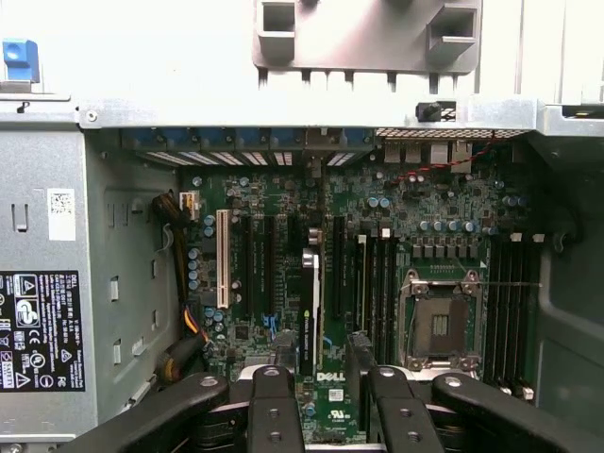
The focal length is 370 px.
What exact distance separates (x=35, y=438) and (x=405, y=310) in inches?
11.01

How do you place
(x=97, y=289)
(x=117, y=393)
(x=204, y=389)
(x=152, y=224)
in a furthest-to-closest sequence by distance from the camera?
(x=152, y=224) > (x=117, y=393) > (x=97, y=289) > (x=204, y=389)

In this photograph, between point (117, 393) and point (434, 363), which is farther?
point (434, 363)

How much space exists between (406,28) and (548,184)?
190mm

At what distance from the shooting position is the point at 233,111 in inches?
7.00

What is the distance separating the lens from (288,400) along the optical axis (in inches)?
3.58

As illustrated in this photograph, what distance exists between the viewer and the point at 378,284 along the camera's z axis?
0.336 meters

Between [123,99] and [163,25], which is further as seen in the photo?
[163,25]

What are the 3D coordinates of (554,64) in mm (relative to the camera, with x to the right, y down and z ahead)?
(238, -157, 345)

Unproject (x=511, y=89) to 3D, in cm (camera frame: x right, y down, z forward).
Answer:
(19.9, -13.4, 34.6)

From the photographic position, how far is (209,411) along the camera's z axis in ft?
0.300

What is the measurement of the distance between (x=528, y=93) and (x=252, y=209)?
0.281 meters

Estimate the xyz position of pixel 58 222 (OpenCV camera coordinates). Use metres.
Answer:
(-0.122, -0.004, 0.185)

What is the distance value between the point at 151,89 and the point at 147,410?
0.321 metres

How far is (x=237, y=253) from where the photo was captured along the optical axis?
13.15 inches

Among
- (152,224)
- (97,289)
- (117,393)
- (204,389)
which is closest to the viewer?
(204,389)

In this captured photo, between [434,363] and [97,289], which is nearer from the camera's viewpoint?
[97,289]

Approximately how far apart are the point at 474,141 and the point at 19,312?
32.8 cm

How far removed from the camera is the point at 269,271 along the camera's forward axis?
1.095 ft

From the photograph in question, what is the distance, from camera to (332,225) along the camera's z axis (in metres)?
0.333

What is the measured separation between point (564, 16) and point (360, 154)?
0.900ft

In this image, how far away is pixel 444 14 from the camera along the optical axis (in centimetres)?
30.4

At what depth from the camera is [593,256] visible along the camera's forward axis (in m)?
0.286
